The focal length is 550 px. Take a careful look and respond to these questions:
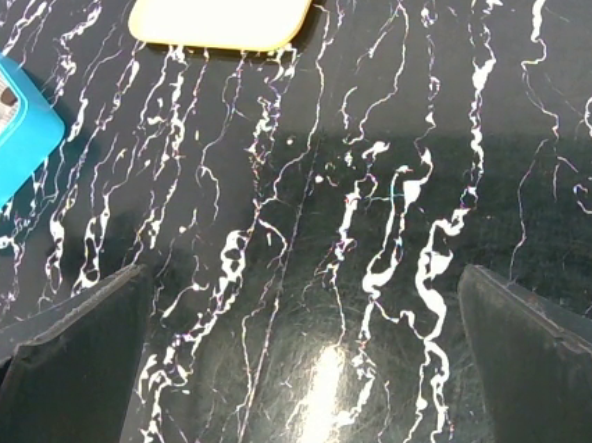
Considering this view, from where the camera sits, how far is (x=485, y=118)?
41.2cm

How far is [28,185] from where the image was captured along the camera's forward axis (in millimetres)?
606

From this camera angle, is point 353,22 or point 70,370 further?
point 353,22

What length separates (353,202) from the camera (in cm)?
43.6

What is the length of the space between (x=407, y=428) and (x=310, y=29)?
0.358 meters

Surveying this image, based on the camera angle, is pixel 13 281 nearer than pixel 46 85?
Yes

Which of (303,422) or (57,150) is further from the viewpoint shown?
(57,150)

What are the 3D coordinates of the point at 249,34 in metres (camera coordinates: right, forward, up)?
(-0.046, 0.536, 0.186)

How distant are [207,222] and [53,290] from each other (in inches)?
7.11

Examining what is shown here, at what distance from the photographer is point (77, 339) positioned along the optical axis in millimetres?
105

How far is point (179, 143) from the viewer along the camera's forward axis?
0.533 meters

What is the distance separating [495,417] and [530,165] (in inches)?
11.98

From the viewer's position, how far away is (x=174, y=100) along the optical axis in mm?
554

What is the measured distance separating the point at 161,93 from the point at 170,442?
1.103 ft

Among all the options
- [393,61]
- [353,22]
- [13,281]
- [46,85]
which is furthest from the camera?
[46,85]

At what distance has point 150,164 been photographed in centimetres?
54.0

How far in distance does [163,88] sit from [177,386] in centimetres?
30.1

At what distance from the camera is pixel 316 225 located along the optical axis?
0.443 metres

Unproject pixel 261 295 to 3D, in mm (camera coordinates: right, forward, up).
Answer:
(-27, 444, -59)

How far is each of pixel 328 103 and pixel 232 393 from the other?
25.5 centimetres

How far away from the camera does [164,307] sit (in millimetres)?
480

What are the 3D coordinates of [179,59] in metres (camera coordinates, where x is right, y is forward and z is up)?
(-0.122, 0.571, 0.171)

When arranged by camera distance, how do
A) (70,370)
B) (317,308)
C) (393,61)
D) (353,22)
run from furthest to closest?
(353,22) > (393,61) > (317,308) > (70,370)
